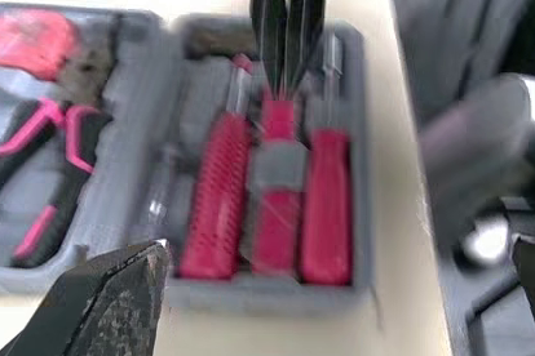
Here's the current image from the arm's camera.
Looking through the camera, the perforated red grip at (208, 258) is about twenty-one centimetres away.
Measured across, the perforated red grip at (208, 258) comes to two centimetres.
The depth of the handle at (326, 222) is twenty-three centimetres.
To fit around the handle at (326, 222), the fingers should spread two centimetres.
